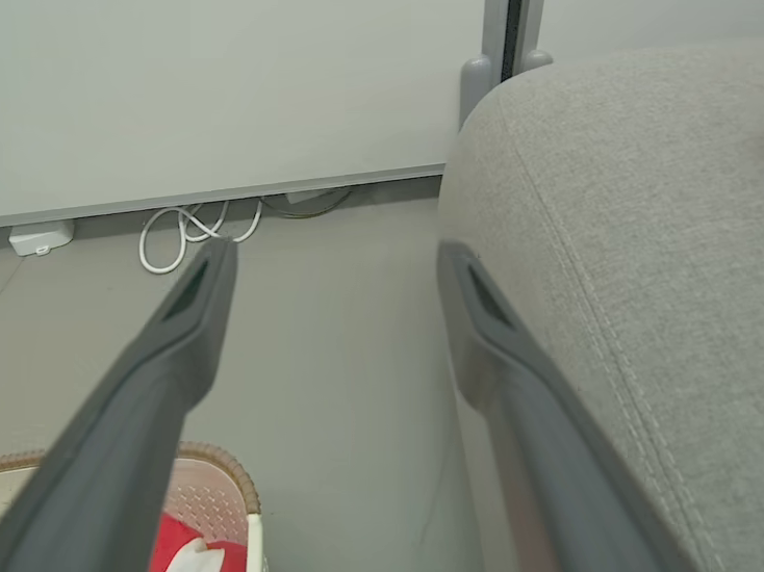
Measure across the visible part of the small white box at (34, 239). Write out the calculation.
Real size: about 9.7 cm
Endpoints: (11, 243), (72, 235)
Size in the image = sqrt((72 - 11)^2 + (243 - 235)^2) = 62 px
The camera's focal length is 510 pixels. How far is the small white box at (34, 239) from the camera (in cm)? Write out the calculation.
Distance = focal length * real size / size in the image = 510 * 9.7 / 62 = 79.8 cm
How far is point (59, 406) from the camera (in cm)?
60.8
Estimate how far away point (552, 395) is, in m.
0.07
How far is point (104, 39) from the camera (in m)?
0.62
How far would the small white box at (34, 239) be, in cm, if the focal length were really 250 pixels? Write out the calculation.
Distance = focal length * real size / size in the image = 250 * 9.7 / 62 = 39.1 cm
